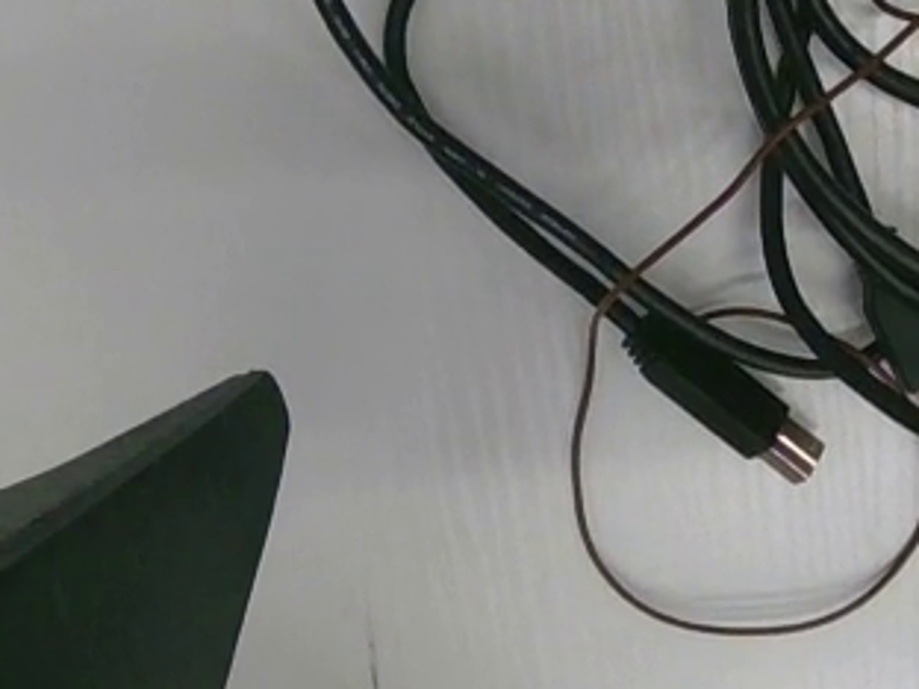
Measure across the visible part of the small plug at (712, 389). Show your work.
Actual size ~ 5.4 cm
Opposite edges: (634, 328), (813, 467)
Apparent size = sqrt((813 - 634)**2 + (467 - 328)**2) = 227 px
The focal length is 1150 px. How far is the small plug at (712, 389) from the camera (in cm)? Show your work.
Distance = focal length * actual size / apparent size = 1150 * 5.4 / 227 = 27.4 cm
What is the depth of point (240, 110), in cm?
26.6
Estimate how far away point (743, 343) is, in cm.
26.5
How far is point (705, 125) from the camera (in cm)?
26.0
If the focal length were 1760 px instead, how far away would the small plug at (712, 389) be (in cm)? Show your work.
Distance = focal length * actual size / apparent size = 1760 * 5.4 / 227 = 41.9 cm
